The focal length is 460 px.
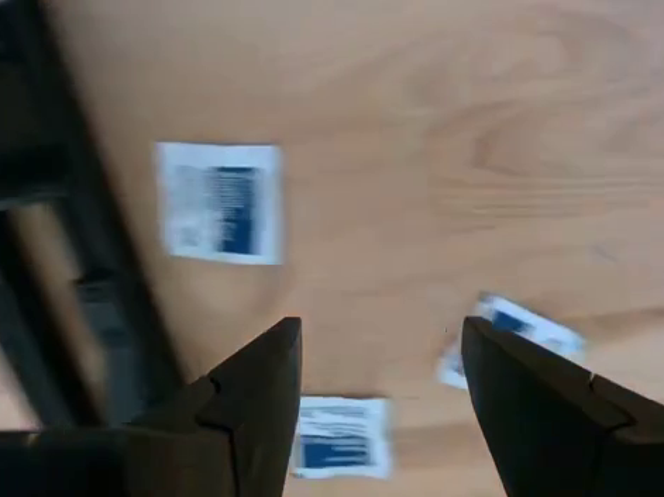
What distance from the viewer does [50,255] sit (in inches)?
8.02

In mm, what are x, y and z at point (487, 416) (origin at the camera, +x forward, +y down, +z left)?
(91, 34, -31)

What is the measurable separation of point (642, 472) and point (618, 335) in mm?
163

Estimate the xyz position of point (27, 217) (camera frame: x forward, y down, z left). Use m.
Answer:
(0.199, -0.014, 0.133)

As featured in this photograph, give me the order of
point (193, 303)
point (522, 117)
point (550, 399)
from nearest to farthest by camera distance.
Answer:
1. point (550, 399)
2. point (522, 117)
3. point (193, 303)

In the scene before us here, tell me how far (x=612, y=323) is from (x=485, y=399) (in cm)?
12.9

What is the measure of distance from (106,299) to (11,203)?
48 mm

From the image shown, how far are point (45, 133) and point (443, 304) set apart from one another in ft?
0.533

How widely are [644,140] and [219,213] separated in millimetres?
164

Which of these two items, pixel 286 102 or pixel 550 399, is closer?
pixel 550 399

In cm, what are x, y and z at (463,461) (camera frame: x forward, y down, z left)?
(22.0, 10.4, -6.4)

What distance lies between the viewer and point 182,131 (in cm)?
18.0

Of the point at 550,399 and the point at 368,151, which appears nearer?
the point at 550,399

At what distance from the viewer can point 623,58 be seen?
154 millimetres

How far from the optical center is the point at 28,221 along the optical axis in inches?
7.85

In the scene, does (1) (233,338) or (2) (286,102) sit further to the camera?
(1) (233,338)

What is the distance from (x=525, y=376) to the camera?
0.248 ft

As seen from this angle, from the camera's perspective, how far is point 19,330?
19.7 cm

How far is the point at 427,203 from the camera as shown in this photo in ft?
0.587

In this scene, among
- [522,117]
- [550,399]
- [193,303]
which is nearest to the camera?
[550,399]

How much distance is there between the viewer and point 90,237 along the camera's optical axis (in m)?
0.181

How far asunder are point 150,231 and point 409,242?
11.0 cm

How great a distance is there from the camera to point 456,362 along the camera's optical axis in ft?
0.660
